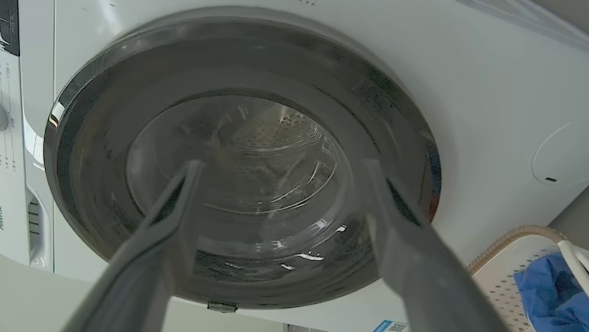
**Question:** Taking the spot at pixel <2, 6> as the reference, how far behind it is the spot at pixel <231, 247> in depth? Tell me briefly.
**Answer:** by 25.8 cm

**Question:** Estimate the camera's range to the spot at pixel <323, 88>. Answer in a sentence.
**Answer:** I'd say 40.0 cm.

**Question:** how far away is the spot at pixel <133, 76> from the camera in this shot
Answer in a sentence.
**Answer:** That's 38.6 cm.

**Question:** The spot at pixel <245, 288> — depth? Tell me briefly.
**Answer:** Looks like 63.9 cm.

